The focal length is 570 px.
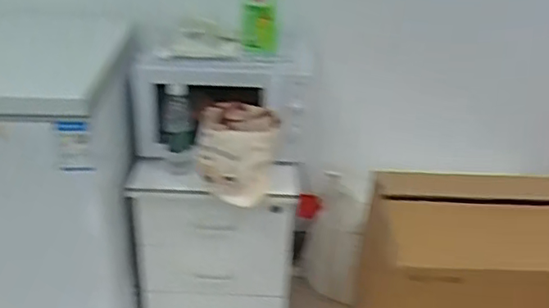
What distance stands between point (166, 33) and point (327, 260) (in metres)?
0.89

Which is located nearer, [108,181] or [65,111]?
[65,111]

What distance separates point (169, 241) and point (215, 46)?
506 millimetres

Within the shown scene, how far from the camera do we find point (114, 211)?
1.32m

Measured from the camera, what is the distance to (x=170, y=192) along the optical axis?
4.405ft

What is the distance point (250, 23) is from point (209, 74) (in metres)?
0.21

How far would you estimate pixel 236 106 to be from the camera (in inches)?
52.24

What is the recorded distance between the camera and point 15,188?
1.20 m

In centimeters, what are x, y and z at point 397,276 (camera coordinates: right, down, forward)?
(26.4, 26.4, 123.3)

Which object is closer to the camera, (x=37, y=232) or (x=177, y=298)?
(x=37, y=232)

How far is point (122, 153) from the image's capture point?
4.553ft

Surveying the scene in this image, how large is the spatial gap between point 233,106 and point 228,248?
14.34 inches

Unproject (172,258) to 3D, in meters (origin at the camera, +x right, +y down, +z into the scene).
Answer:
(-0.261, 0.267, 1.465)

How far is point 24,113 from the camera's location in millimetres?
1077

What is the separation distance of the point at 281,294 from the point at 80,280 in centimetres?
50.9

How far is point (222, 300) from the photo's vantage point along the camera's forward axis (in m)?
1.53

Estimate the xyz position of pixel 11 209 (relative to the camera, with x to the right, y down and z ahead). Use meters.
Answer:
(-0.563, 0.118, 1.223)

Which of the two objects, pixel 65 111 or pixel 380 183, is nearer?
pixel 65 111

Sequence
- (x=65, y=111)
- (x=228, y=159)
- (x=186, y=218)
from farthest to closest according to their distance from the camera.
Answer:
(x=186, y=218)
(x=228, y=159)
(x=65, y=111)

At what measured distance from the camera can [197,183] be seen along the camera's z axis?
4.323ft

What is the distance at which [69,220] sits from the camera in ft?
4.11

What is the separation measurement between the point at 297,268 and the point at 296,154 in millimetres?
588

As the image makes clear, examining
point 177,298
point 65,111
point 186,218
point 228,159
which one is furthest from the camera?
point 177,298
